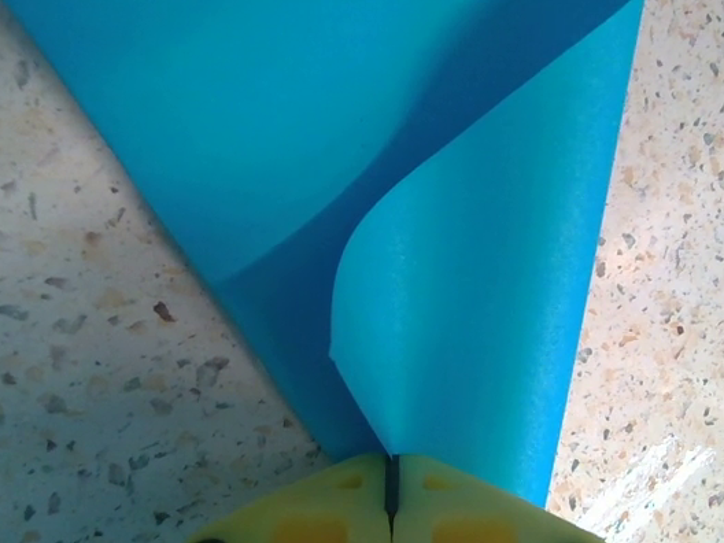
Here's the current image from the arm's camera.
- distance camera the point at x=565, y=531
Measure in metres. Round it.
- ~0.06 metres
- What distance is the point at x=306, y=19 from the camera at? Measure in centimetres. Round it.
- ~9 centimetres
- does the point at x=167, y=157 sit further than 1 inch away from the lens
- yes
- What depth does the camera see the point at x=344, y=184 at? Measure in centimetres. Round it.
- ~9 centimetres
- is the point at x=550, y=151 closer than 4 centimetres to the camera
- no
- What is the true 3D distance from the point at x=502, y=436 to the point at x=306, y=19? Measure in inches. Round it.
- ~3 inches
